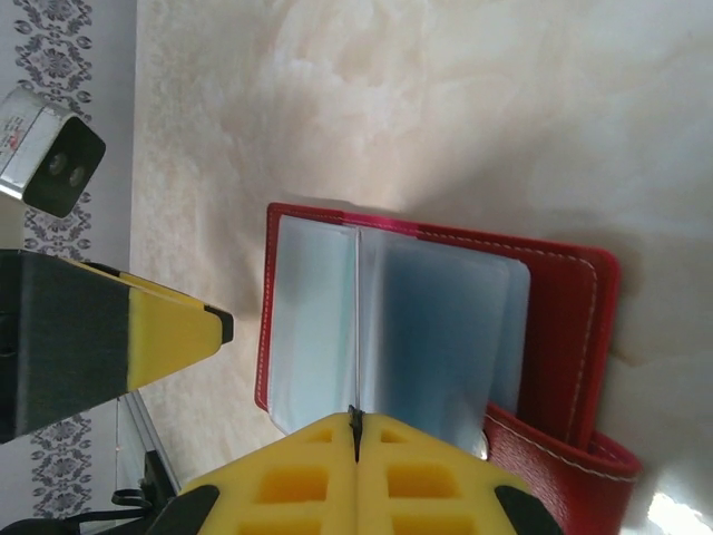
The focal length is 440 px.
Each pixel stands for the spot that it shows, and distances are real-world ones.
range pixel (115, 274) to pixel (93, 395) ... 0.096 m
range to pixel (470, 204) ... 0.126 m
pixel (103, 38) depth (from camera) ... 0.509 m
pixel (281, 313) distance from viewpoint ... 0.194 m
